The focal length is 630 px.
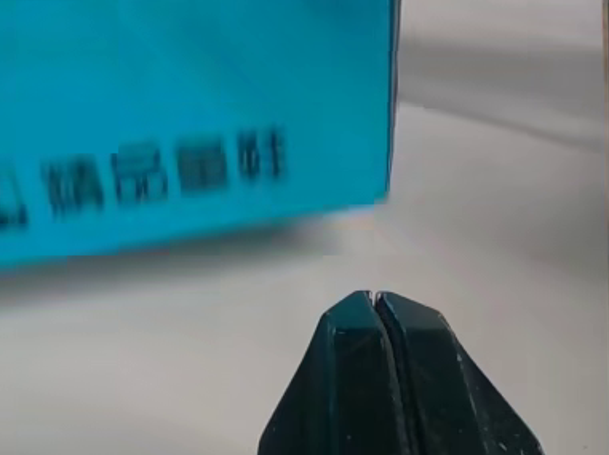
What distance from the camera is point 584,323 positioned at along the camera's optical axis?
251mm

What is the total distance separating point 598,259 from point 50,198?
8.78 inches

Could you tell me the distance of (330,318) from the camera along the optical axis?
0.269 feet

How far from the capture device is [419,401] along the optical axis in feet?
0.218

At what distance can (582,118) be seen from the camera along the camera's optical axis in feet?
1.098

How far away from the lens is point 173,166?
0.632 feet

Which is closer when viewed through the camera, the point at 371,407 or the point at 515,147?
the point at 371,407

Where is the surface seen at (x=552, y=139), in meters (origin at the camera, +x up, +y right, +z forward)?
(0.045, 0.127, 0.323)

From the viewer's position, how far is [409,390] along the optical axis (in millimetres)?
69

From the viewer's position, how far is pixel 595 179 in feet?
1.002

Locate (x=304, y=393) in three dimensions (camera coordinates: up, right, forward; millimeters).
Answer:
(-20, 0, 73)

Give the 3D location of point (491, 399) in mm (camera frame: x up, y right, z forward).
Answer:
(-19, 21, 69)

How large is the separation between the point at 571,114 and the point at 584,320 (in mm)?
133

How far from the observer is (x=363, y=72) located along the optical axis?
0.200m

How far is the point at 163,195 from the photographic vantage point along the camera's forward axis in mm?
196

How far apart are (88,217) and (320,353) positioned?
0.443 feet

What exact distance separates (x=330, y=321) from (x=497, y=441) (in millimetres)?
26

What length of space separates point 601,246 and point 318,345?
0.240m

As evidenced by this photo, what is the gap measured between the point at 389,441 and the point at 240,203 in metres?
0.150
